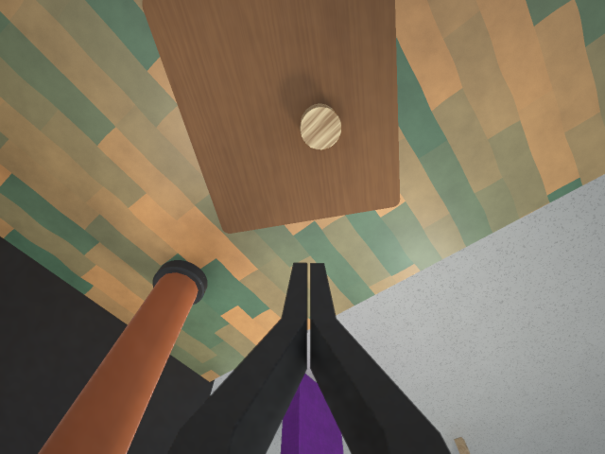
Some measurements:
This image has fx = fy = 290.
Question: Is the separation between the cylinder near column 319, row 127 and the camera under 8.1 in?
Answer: no

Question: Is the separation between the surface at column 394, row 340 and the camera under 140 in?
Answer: yes

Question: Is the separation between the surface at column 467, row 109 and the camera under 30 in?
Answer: yes

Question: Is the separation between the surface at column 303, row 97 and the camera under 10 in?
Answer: no

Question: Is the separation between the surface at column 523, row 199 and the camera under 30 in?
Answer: yes

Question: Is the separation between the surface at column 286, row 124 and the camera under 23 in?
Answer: yes

